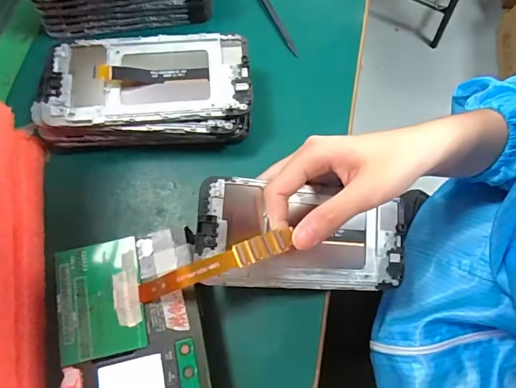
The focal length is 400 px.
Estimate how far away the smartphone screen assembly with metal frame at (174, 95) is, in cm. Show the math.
Edge pixels: (39, 87), (250, 76)
True size ≈ 16.6 cm
Size in the image = √((250 − 39)² + (87 − 76)²) = 211 px
Depth = focal length × true size ÷ size in the image = 400 × 16.6 ÷ 211 = 31.5 cm
